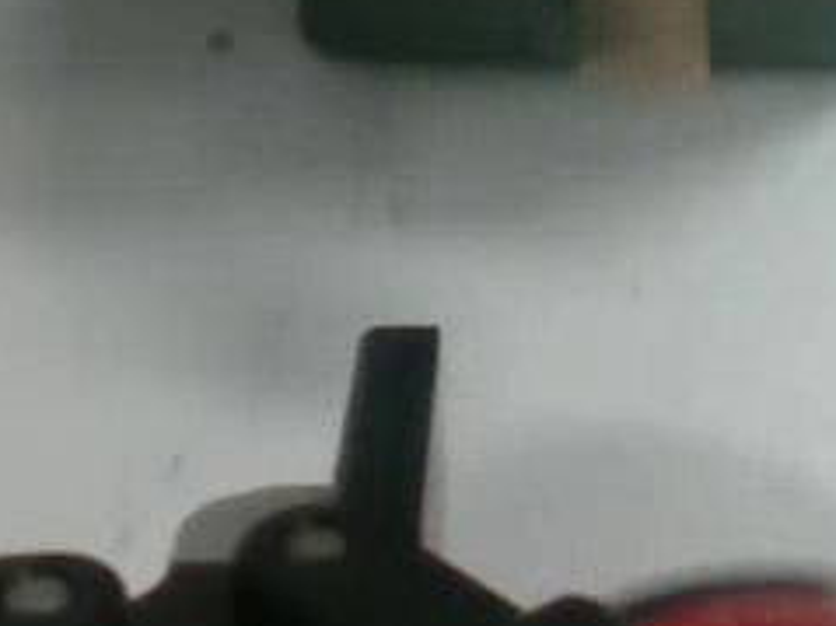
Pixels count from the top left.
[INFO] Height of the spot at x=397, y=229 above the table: 0 centimeters
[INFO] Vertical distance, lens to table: 42 centimeters
